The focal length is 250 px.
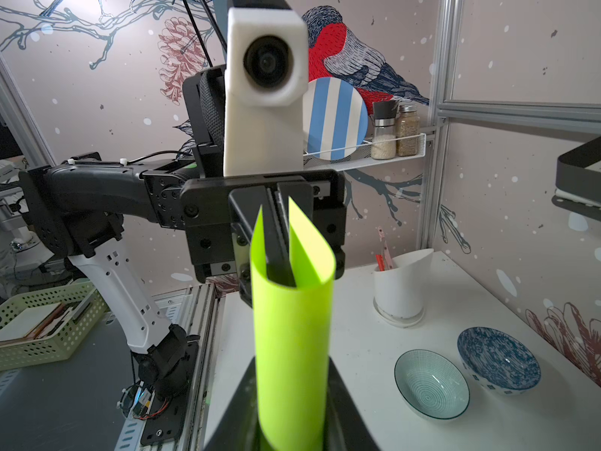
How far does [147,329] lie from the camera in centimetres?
44.5

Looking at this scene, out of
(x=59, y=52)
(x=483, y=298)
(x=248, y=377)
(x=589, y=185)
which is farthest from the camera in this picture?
(x=483, y=298)

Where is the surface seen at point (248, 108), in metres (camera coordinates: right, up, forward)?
(-0.027, 0.055, 0.127)

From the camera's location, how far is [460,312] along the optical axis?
0.630 m

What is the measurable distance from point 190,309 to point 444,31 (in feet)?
3.156

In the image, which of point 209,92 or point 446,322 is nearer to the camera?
point 209,92

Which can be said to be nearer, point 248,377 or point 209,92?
point 248,377

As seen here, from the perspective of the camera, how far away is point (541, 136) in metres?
0.512

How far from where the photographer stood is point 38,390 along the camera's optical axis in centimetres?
55.2

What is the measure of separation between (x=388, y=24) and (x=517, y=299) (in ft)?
2.262

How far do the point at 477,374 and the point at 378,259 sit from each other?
274 millimetres

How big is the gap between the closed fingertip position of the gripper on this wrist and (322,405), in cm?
3.8

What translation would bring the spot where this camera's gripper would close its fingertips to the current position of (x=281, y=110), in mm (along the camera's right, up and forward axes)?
(-6, 106, 36)

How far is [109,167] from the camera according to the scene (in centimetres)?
28.4

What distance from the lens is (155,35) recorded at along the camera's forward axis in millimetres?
547

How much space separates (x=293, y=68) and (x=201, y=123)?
0.139 m

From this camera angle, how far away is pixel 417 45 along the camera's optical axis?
25.99 inches

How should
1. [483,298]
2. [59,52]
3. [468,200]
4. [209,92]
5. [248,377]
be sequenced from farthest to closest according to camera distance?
[468,200], [483,298], [59,52], [209,92], [248,377]

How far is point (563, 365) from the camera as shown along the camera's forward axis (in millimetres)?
505

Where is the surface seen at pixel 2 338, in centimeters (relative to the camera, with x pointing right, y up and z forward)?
(-81.8, -28.7, 65.6)

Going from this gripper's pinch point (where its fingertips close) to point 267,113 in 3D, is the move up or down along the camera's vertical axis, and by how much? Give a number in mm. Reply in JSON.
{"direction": "up", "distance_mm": 104}

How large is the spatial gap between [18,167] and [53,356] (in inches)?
18.63

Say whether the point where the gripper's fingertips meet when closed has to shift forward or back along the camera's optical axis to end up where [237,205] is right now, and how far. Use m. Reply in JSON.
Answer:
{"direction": "forward", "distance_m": 0.033}

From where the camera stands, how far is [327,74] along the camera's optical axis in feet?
2.133

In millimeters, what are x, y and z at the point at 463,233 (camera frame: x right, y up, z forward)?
(467, -21, 751)

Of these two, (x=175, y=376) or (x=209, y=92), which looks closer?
(x=209, y=92)

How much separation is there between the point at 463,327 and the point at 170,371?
0.635 m
